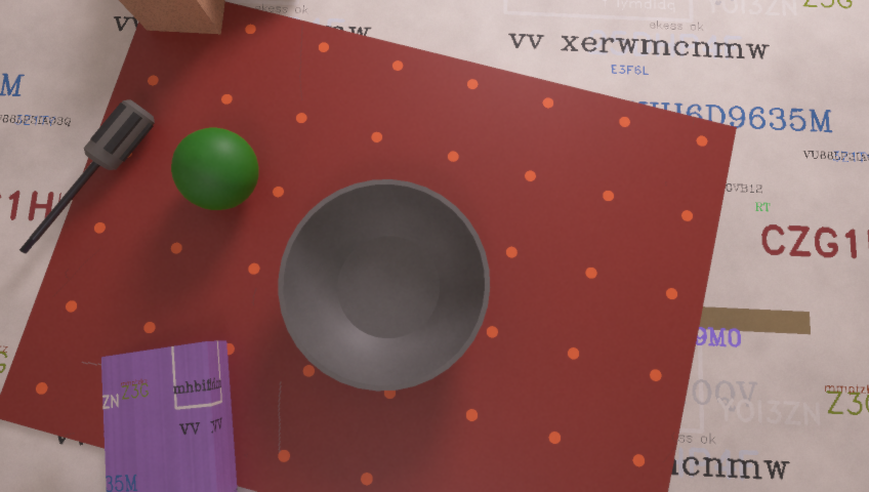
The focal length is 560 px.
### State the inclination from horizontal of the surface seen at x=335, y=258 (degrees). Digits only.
37

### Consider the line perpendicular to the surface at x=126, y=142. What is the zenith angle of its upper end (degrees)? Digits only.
68

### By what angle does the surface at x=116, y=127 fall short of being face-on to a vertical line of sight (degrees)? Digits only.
7

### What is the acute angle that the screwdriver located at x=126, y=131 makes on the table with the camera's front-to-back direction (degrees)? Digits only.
35

